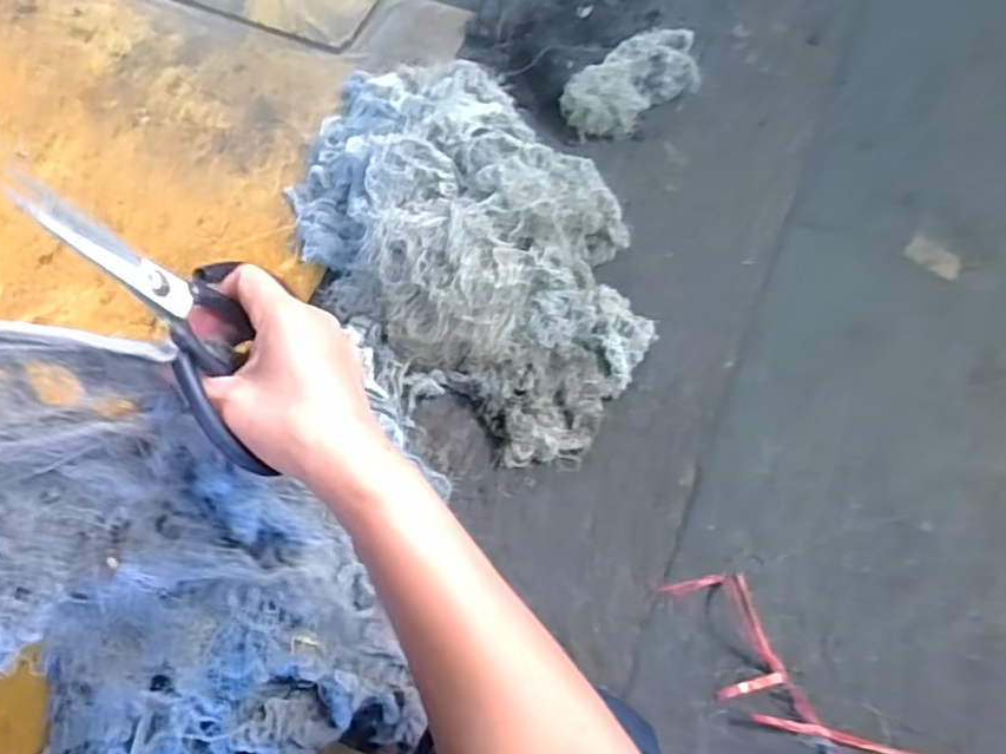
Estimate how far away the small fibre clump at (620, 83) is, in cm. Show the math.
Opposite edges: (564, 119), (694, 32)
Real span ~ 25.8 cm
Span in the image = sqrt((694 - 564)**2 + (119 - 32)**2) = 156 px
Focal length ~ 750 px
Depth = focal length * real span / span in the image = 750 * 25.8 / 156 = 124.0 cm
